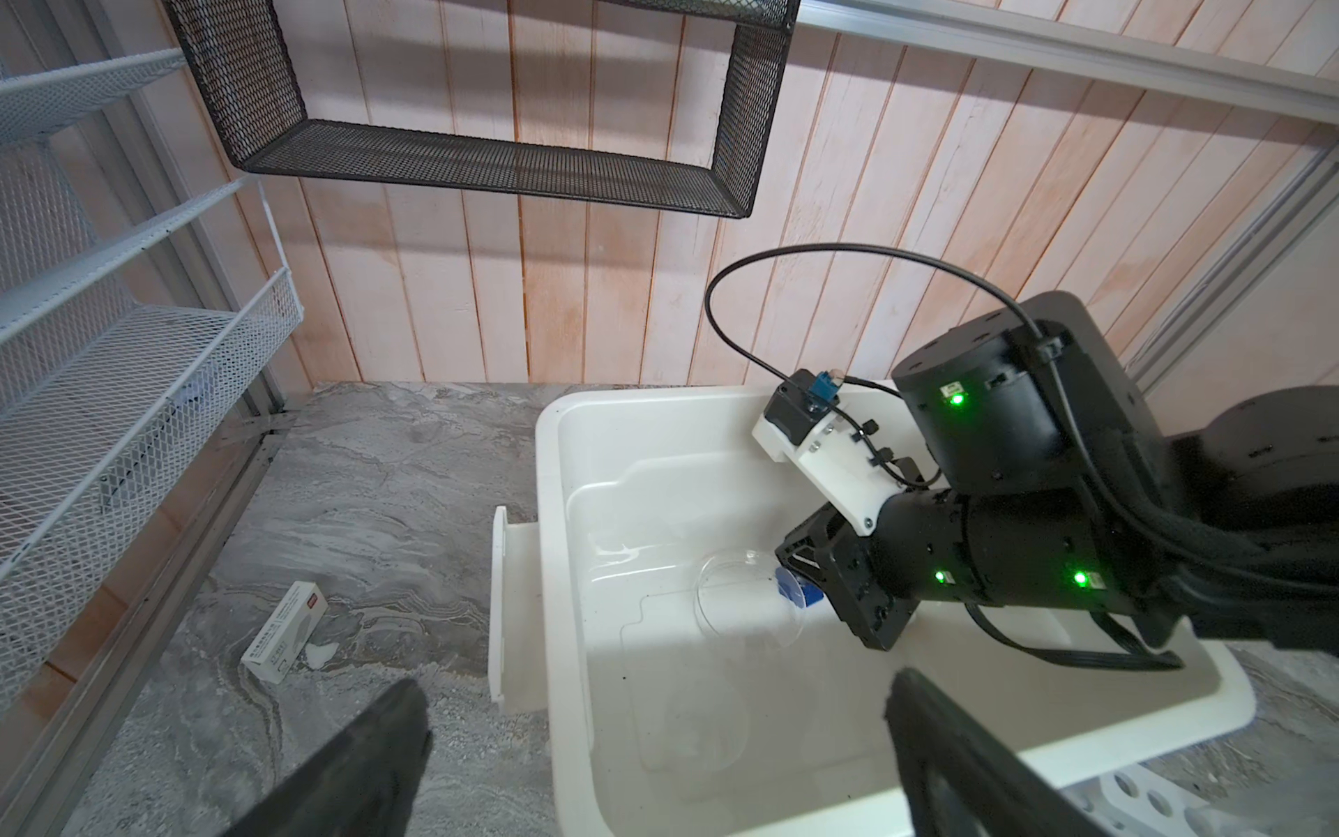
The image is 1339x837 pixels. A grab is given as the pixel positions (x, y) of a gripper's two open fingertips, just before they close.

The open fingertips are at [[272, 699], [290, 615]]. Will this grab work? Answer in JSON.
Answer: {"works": false, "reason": "finger_hits_object"}

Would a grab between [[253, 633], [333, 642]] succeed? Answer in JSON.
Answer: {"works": true}

